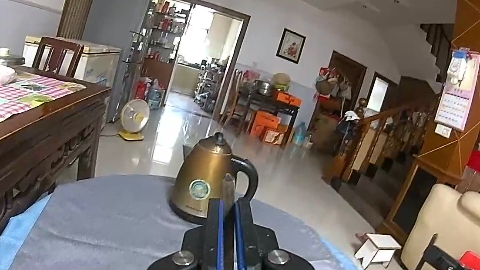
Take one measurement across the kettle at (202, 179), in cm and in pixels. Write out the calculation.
Physical span ≈ 22.2 cm
Endpoints: (170, 196), (245, 159)
Apparent span = √((245 - 170)² + (196 - 159)²) = 84 px
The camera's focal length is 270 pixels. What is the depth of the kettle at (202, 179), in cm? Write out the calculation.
Distance from the camera = focal length × physical span / apparent span = 270 × 22.2 / 84 = 71.4 cm
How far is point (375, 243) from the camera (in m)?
1.619
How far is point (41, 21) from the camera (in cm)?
168.0
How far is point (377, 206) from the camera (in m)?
2.513
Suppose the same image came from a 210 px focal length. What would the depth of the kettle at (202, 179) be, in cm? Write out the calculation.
Distance from the camera = focal length × physical span / apparent span = 210 × 22.2 / 84 = 55.5 cm
